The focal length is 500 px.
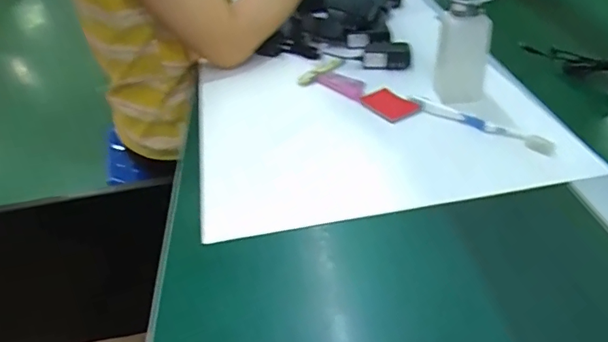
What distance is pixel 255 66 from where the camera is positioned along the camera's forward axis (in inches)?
30.12

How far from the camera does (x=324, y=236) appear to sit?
473 mm

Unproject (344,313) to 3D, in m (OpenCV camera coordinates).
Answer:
(0.040, 0.141, 0.488)

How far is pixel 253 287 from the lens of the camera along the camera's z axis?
1.556 ft

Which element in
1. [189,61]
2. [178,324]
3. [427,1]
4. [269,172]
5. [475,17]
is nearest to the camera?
[178,324]

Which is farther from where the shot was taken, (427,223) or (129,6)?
(129,6)

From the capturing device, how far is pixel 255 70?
0.758 m

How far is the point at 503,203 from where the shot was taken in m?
0.484

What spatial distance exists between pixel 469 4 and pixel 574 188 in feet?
0.767

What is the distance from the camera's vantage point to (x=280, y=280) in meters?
0.477

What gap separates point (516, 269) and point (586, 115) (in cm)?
34.0

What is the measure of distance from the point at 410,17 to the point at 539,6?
18.19 inches

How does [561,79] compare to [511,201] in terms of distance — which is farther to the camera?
[561,79]

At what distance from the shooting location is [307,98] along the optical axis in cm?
70.5

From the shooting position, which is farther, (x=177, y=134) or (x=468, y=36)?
(x=177, y=134)

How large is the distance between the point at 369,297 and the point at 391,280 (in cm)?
2.7

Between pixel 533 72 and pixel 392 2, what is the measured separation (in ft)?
0.990

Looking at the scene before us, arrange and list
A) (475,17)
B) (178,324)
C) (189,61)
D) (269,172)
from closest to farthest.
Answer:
(178,324) → (475,17) → (269,172) → (189,61)

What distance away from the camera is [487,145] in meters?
0.560

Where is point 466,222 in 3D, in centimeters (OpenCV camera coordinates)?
(15.8, 5.0, 48.2)

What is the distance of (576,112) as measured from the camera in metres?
0.700

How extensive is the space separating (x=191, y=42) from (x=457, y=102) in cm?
43.9

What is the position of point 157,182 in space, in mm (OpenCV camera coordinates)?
(-206, 16, 696)
